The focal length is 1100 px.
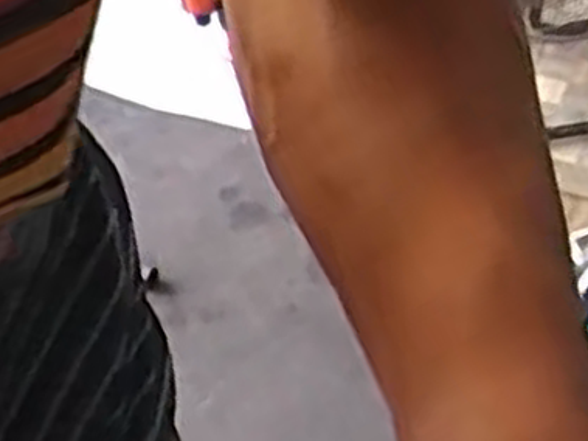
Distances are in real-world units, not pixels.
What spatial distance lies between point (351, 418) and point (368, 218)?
3.934 feet

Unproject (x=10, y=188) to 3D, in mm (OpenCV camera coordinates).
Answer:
(-76, -9, 292)

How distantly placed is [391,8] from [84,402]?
0.235 m

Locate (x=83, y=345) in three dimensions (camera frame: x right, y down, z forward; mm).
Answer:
(-84, 50, 439)

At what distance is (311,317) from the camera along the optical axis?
5.162 ft

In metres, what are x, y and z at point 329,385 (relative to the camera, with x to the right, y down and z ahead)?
(0.048, 0.222, 1.478)

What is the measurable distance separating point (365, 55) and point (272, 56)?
1.42 inches

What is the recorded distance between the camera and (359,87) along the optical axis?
26.8cm

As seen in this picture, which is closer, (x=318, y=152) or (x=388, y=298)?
(x=388, y=298)

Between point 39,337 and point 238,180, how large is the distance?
1420mm

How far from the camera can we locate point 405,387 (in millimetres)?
237

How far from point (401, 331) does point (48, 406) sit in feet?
0.746

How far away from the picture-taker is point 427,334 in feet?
0.759

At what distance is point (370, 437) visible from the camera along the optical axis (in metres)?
1.397

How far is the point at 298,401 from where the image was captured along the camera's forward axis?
147.7 cm

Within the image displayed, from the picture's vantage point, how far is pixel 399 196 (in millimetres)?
248

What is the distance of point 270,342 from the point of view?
1570 mm

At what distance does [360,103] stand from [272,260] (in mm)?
1416

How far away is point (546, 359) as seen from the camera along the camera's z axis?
0.719 ft
